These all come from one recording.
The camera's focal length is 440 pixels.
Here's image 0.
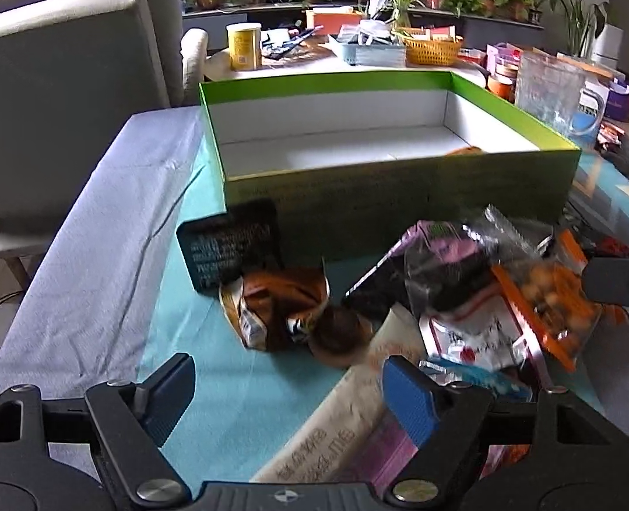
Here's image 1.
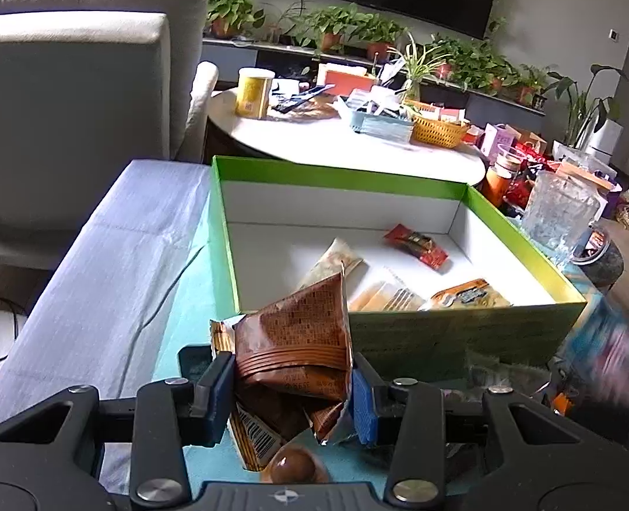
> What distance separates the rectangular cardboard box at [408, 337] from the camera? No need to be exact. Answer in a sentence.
It's roughly 10 inches from the lens.
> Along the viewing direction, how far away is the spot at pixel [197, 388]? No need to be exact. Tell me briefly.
Somewhere near 4 inches.
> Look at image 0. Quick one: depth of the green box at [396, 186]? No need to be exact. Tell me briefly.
Around 10 inches.
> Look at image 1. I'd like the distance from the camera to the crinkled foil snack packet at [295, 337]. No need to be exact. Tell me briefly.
About 6 inches from the camera.
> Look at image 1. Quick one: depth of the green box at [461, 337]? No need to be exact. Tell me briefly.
Roughly 11 inches.
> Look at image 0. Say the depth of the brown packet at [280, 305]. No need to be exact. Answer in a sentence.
I'd estimate 8 inches.
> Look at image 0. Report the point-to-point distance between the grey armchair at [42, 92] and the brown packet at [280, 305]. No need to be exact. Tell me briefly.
24 inches
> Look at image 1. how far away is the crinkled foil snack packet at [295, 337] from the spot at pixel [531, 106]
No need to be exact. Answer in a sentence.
They're about 124 inches apart.
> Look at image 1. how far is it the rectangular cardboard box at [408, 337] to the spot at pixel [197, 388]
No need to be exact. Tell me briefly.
Straight line: 7 inches.
